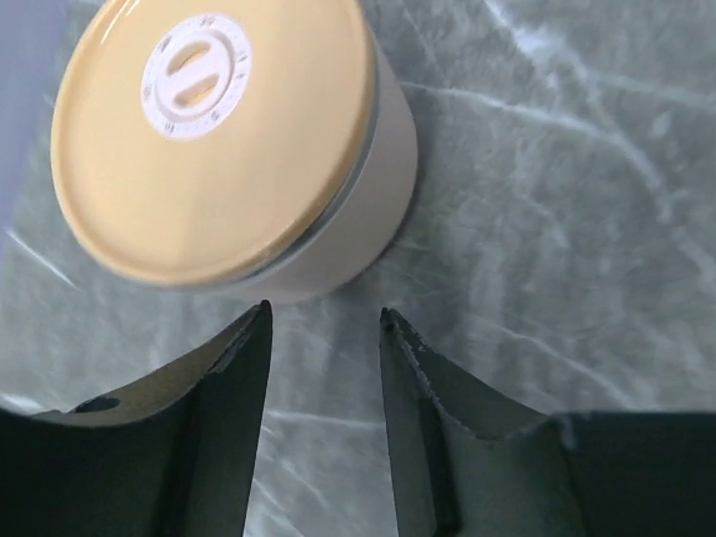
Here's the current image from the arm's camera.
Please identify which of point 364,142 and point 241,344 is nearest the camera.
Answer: Point 241,344, it seems.
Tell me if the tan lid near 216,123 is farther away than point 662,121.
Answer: No.
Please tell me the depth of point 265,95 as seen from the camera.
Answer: Its depth is about 13.9 cm.
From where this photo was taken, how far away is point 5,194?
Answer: The depth is 27.1 cm.
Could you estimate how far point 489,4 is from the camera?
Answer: About 19.6 cm.
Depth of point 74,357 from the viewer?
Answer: 24.2 cm.
